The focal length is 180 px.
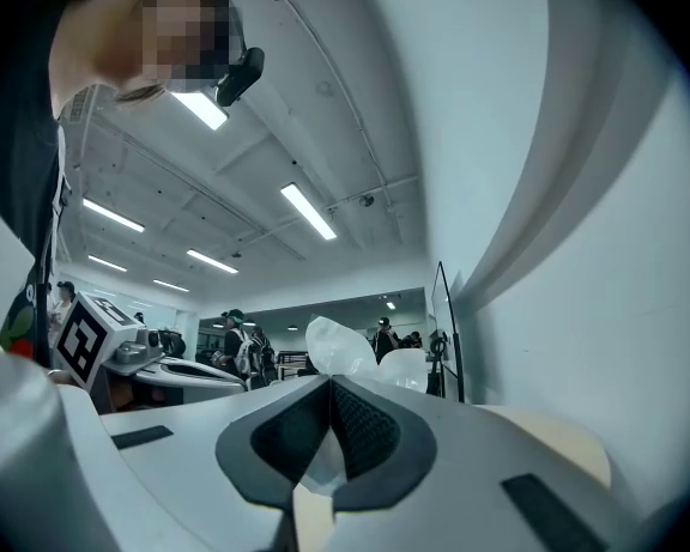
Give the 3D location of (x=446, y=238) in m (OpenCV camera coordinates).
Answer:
(0.951, -0.353, 1.576)

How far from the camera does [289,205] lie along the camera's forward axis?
3.065 metres

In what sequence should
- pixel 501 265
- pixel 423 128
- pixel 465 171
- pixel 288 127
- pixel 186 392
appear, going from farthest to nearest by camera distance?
pixel 288 127 → pixel 423 128 → pixel 501 265 → pixel 465 171 → pixel 186 392

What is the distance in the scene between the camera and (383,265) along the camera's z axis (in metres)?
3.850

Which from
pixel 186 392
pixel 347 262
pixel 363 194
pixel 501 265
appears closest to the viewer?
pixel 186 392

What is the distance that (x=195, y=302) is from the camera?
5316 mm

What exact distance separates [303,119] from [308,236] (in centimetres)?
250.2

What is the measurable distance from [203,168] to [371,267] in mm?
3601

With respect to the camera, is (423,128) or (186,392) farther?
(423,128)

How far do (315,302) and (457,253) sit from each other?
3409 millimetres

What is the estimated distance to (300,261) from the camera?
4.744 m

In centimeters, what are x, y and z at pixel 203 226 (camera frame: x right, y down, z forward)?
(-325.2, -117.4, 342.4)

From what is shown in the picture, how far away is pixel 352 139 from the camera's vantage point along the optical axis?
1939 millimetres

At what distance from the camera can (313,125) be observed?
1742mm

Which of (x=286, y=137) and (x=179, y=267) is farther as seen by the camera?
(x=179, y=267)

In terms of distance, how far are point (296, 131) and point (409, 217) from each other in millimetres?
2201

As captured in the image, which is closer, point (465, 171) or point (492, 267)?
point (465, 171)

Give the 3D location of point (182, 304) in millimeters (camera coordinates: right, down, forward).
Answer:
(-5715, 969, 4955)

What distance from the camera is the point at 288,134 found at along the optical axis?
1.710 m

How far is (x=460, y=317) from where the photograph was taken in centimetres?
211.1

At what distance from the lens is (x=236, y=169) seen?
221.0cm

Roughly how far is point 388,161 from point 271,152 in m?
1.538

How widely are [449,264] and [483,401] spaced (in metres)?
1.354
